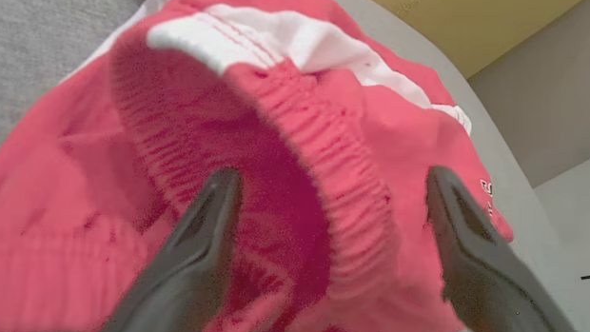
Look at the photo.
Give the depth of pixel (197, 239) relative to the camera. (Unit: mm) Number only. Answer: 86
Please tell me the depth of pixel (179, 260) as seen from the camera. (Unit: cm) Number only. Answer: 8.2
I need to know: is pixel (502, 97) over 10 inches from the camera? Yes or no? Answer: yes
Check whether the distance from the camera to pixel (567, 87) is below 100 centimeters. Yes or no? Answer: yes
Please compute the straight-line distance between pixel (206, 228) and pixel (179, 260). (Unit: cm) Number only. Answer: 0.9
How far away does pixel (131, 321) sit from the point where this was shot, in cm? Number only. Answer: 7.1
